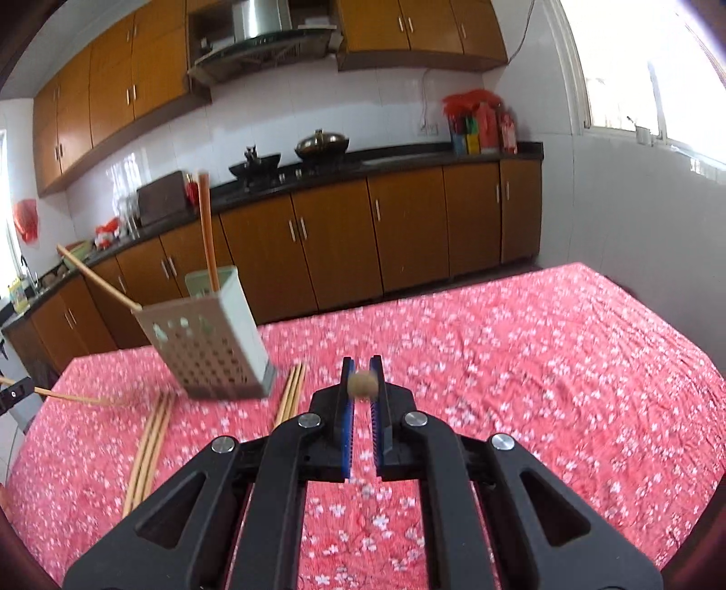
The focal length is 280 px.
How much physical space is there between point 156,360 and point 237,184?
1552 mm

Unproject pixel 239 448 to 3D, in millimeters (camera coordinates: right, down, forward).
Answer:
(-34, 42, 63)

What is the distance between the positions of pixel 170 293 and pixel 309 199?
0.93 meters

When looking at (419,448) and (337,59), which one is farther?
(337,59)

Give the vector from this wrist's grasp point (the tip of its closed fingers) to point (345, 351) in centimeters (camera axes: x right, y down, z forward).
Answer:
(-2.2, 3.4, 21.6)

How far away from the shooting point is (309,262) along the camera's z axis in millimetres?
1394

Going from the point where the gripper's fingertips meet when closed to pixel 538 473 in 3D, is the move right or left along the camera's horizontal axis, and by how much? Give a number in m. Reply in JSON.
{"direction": "right", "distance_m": 0.042}

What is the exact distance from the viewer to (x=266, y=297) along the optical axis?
4.697 ft

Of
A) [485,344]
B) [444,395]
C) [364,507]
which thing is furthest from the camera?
[485,344]

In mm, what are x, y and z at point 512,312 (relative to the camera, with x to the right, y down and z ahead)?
(216, 24, 361)

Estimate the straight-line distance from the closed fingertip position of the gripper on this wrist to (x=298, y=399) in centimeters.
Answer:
18.3

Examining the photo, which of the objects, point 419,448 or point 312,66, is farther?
point 312,66

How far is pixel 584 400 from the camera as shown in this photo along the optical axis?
0.20 m

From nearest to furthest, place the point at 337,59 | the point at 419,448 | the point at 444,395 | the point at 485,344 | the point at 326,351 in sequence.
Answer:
the point at 419,448 → the point at 444,395 → the point at 485,344 → the point at 326,351 → the point at 337,59

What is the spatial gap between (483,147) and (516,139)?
0.918 feet

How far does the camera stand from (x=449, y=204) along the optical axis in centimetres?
138.4

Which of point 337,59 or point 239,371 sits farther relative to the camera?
point 337,59

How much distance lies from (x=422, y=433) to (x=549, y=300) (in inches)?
16.12

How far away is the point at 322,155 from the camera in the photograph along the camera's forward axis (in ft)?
4.42

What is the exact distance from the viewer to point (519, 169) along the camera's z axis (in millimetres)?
1342

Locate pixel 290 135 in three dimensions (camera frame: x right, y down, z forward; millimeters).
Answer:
(-461, -1016, 1542)

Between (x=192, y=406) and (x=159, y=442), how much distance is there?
2.66 inches

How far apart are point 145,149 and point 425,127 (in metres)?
2.00

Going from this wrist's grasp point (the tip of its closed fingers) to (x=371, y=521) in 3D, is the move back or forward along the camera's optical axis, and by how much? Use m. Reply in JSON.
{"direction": "forward", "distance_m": 0.030}

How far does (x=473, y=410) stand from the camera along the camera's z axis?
0.23 meters

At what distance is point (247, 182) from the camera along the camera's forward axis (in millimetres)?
1381

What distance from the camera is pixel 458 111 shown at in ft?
4.92
